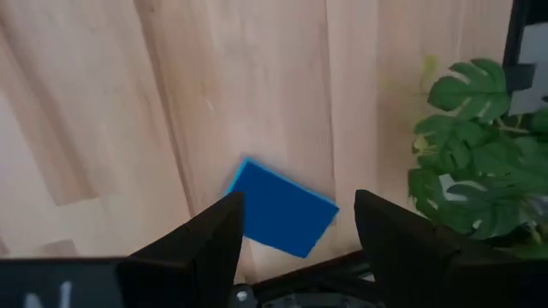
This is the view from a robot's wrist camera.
**Question:** how far to the blue sponge at pixel column 289, row 214 from the fingertips
Measure in cm. A rough figure will do. Leave out the unit.
**Answer:** 16

